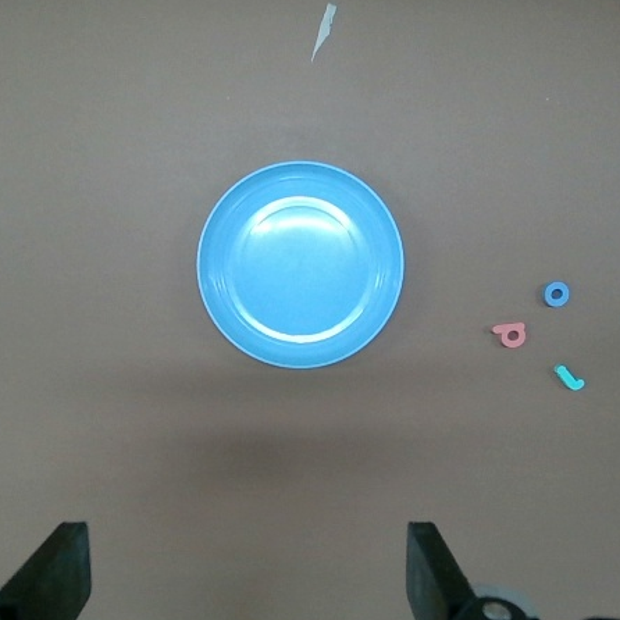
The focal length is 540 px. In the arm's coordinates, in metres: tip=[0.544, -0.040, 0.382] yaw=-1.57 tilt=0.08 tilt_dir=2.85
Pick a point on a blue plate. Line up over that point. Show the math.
Blue plate: at (299, 267)
Spot straight below the gripper: (282, 328)
Gap right in the image ≈ 0.018 m
Gap up in the image ≈ 0.061 m
Image right, in the arm's axes = (cos(yaw), sin(yaw)) = (cos(-1.57), sin(-1.57)) = (0.001, -1.000)
Image up, in the arm's axes = (-sin(yaw), cos(yaw)) = (1.000, 0.001)
Move = gap right × image right + gap up × image up = 0.018 × (0.001, -1.000) + 0.061 × (1.000, 0.001) = (0.061, -0.018) m
New position = tip + move = (0.544, -0.040) + (0.061, -0.018) = (0.605, -0.058) m
Length of the move = √(0.061² + (-0.018)²) = 0.064 m
Lined up before moving (within 0.02 m)? 0.064 ≥ 0.02, so no
